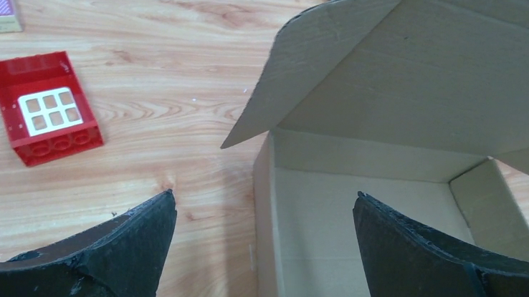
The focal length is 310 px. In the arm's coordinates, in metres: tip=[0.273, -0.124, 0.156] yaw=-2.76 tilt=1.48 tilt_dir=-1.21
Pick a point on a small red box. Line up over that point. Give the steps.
Small red box: at (37, 120)
Where the gripper would land: (225, 273)
Gap right in the image ≈ -0.189 m
Gap up in the image ≈ 0.122 m
Image right, in the arm's axes = (cos(yaw), sin(yaw)) = (cos(-2.76), sin(-2.76)) = (-0.928, -0.372)
Image up, in the arm's axes = (-sin(yaw), cos(yaw)) = (0.372, -0.928)
Move = gap right × image right + gap up × image up = -0.189 × (-0.928, -0.372) + 0.122 × (0.372, -0.928) = (0.221, -0.043) m
Goal = tip + move = (0.273, -0.124) + (0.221, -0.043) = (0.494, -0.167) m
Distance to move = √(0.221² + (-0.043)²) = 0.225 m
Lined up already (within 0.02 m)? 0.225 ≥ 0.02, so no
